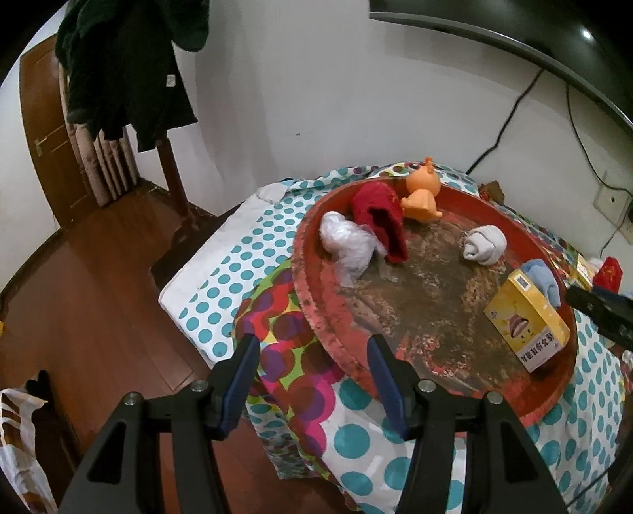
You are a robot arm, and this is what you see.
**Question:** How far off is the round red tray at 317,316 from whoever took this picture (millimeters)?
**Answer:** 155 millimeters

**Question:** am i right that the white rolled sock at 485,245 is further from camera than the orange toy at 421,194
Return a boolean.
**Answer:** false

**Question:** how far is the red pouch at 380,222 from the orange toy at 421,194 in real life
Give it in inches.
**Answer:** 3.6 inches

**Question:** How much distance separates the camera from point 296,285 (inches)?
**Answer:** 6.9 inches

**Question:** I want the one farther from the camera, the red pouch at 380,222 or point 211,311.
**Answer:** point 211,311

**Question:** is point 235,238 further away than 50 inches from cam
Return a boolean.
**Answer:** false

